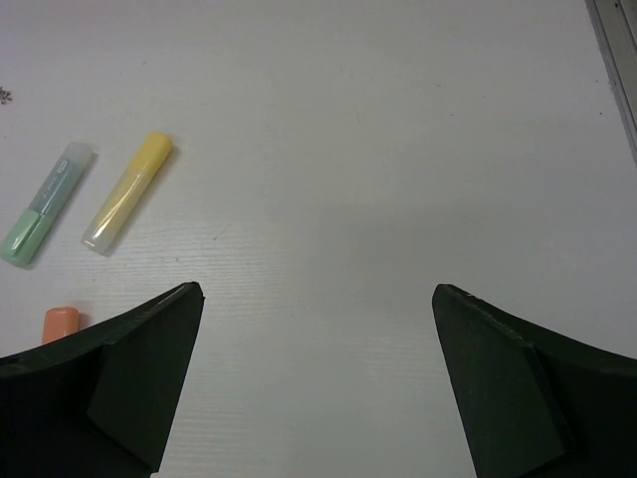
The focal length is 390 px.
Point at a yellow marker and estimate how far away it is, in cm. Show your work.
Location: (117, 206)
Opposite edges: (91, 248), (164, 134)
Apparent size = √((164 − 91)² + (248 − 134)²) = 135 px
Real size ≈ 11.6 cm
Depth = focal length × real size / apparent size = 390 × 11.6 / 135 = 33.5 cm
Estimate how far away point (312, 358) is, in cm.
30.1
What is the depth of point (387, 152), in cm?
36.4
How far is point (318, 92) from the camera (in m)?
0.387
